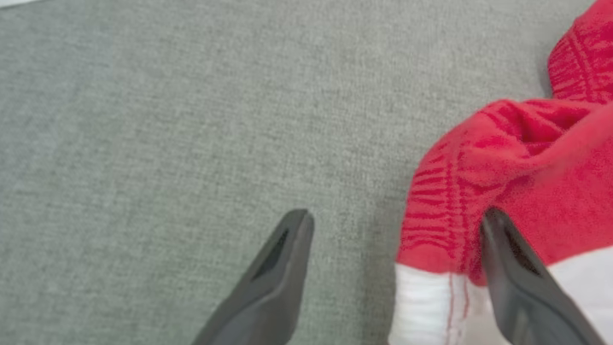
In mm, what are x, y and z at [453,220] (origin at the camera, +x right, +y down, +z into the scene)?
(34, 11, 95)

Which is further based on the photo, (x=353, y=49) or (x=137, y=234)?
(x=353, y=49)

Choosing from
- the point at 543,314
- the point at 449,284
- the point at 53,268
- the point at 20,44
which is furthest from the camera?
the point at 20,44

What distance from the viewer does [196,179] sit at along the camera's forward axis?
0.130 metres

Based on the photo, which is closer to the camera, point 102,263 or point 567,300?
point 567,300

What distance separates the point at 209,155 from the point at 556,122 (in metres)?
0.102

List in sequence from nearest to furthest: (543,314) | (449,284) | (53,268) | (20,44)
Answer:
(543,314) < (449,284) < (53,268) < (20,44)

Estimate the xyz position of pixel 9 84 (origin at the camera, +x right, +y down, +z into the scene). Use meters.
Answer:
(-0.091, -0.028, 0.146)

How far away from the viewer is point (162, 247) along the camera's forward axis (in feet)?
0.391

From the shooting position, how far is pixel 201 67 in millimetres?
156

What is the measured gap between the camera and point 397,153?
14.0cm

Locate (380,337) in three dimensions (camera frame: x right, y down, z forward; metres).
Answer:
(0.019, 0.042, 0.109)

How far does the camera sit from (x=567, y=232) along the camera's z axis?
99mm

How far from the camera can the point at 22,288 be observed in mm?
112

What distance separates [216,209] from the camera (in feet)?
0.412

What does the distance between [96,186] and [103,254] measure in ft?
0.067

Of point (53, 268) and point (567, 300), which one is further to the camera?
point (53, 268)

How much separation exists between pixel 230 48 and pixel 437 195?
101 mm

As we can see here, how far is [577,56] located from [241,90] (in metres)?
0.132

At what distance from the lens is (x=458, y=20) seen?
192mm

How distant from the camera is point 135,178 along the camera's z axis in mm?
130

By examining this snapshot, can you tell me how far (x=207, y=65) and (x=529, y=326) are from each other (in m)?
0.131

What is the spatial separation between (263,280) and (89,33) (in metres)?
0.125
